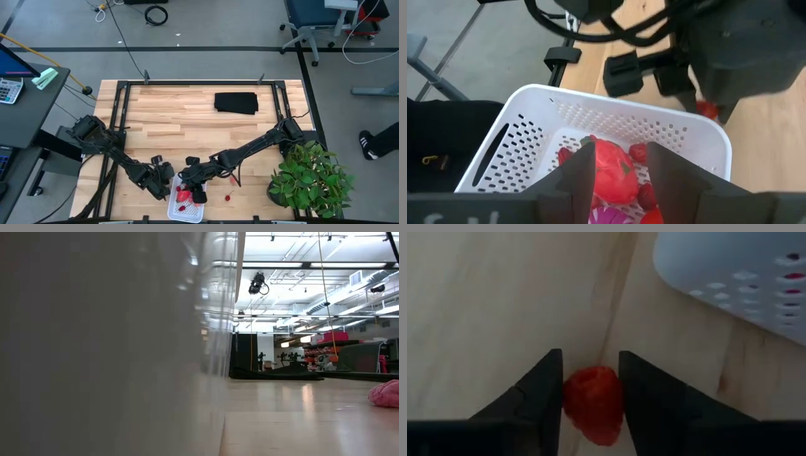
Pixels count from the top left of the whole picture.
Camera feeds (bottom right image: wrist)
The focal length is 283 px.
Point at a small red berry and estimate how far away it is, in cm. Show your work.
Location: (591, 405)
Edge pixels: (593, 366), (593, 443)
Span in the image = 443 - 366 = 77 px
Actual span ~ 2.8 cm
Depth = focal length * actual span / span in the image = 283 * 2.8 / 77 = 10.3 cm
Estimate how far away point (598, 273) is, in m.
0.123
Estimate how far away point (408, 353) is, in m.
0.124
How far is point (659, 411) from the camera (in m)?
0.070
